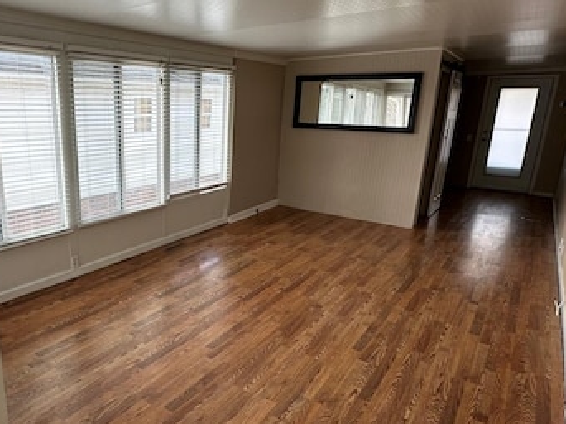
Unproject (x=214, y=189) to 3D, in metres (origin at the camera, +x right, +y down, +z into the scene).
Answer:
(-0.91, -0.28, 5.19)

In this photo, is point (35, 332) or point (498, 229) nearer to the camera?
point (35, 332)

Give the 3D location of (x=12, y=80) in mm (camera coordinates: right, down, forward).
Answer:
(-1945, -955, 2665)

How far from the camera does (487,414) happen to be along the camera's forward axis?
2.41 meters

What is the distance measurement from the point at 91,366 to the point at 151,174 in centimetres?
231

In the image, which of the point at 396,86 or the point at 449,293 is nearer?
the point at 449,293

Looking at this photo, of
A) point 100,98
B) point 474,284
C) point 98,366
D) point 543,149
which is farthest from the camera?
point 543,149

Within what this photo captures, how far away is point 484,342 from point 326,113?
3.69 meters

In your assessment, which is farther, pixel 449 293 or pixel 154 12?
pixel 449 293

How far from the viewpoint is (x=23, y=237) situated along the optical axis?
2.94m

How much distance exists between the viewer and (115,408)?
2.02 m

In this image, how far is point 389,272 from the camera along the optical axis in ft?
14.1

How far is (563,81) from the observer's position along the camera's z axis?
8.03 meters

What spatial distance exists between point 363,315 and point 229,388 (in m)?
1.38

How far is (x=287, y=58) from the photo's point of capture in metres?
5.96

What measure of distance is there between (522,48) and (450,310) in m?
3.55

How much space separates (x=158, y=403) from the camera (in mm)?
2105

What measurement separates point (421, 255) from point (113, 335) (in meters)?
3.34

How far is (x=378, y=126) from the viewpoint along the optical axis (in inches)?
226

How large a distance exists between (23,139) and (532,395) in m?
3.60

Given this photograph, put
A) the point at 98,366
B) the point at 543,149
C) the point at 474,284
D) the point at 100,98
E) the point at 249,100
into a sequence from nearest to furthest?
the point at 98,366 < the point at 100,98 < the point at 474,284 < the point at 249,100 < the point at 543,149

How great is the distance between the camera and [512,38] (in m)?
4.72

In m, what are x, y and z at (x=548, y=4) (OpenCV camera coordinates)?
(1.58, -1.30, 3.12)
